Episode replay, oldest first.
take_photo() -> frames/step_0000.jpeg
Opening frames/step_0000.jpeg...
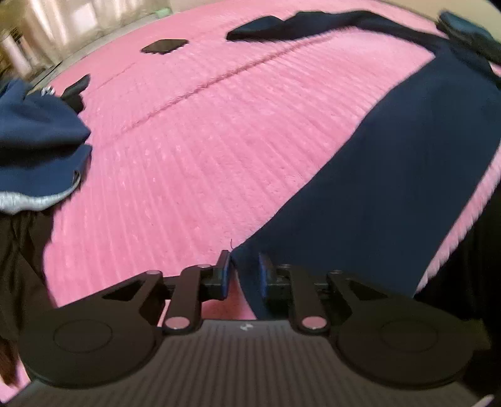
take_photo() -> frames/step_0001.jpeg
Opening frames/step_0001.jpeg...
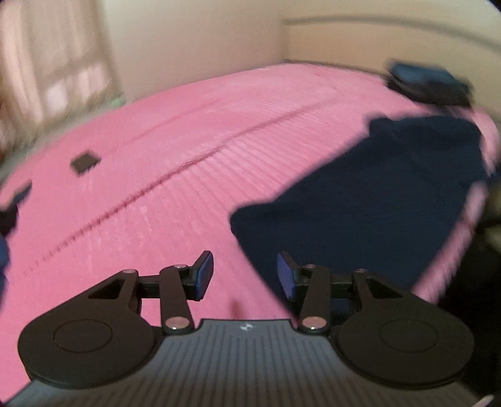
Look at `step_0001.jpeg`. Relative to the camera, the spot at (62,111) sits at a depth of 1.470 metres.
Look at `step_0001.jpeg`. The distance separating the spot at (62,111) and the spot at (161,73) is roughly 1.159 metres.
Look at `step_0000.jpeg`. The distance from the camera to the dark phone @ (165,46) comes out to 0.480 metres.
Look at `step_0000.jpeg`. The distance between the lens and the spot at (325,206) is 0.158 metres.
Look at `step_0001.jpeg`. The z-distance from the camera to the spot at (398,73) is 0.667 metres.
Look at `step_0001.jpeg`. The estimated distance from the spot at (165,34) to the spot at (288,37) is 0.938 metres.
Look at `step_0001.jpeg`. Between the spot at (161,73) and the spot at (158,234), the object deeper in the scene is the spot at (161,73).
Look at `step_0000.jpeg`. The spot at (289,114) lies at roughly 0.242 metres from the camera.
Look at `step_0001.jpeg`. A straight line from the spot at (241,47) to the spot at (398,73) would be 1.083 metres long.
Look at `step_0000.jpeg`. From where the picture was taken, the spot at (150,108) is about 0.301 metres away.
